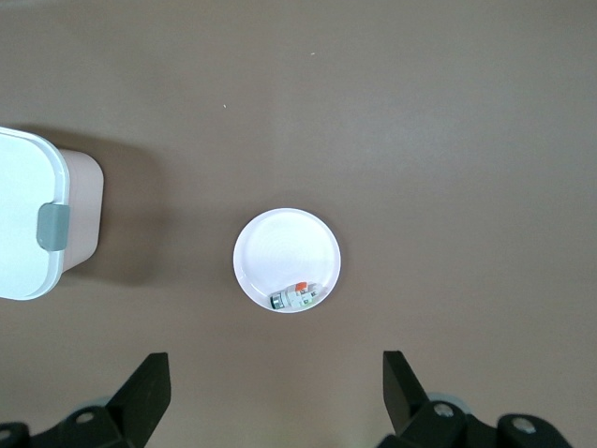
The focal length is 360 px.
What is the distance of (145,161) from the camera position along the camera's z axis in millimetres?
629

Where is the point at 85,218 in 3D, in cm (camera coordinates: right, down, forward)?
(-34.2, -0.8, 58.0)

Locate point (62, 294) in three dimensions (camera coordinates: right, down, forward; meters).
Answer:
(-0.444, 0.133, 0.678)

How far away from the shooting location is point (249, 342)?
66.8 centimetres

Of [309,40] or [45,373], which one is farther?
[45,373]

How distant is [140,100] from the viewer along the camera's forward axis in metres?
0.614

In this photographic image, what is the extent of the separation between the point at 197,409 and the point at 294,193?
0.458 metres

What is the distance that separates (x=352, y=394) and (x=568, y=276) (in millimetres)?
431

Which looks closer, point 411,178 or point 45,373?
point 411,178

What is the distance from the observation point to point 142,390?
4.84 inches

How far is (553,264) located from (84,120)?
0.843 m

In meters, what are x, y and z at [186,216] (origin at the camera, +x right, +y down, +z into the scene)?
(-0.198, -0.012, 0.640)

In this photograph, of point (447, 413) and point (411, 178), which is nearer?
point (447, 413)

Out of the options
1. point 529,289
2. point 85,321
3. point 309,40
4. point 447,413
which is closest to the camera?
point 447,413

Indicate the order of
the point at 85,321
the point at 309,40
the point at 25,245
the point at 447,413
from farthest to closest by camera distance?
the point at 85,321
the point at 309,40
the point at 25,245
the point at 447,413

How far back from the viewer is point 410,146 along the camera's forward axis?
0.598 m

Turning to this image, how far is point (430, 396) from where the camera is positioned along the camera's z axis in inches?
26.07

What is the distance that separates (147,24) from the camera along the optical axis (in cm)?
59.4

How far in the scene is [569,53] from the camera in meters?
0.562

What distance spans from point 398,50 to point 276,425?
70.4cm

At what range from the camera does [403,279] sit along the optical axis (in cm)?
63.3

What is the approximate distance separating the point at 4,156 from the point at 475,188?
0.700m

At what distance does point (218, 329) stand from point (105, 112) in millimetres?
431
